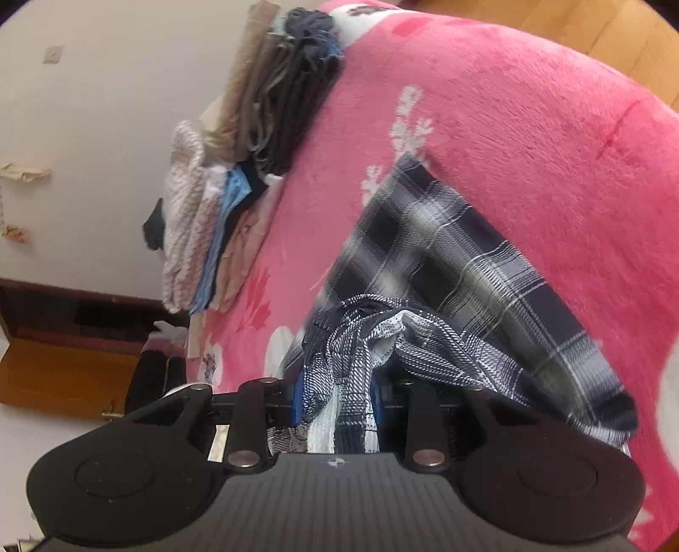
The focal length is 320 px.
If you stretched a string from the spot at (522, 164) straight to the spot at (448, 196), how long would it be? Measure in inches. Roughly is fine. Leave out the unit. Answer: 2
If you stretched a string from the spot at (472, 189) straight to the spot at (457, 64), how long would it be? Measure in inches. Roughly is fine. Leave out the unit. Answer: 4
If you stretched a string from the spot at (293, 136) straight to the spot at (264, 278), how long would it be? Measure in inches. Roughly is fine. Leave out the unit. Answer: 8
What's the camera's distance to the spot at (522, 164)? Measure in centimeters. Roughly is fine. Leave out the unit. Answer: 14
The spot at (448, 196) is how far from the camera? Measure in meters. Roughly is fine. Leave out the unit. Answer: 0.18
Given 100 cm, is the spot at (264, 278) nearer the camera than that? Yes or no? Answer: Yes.
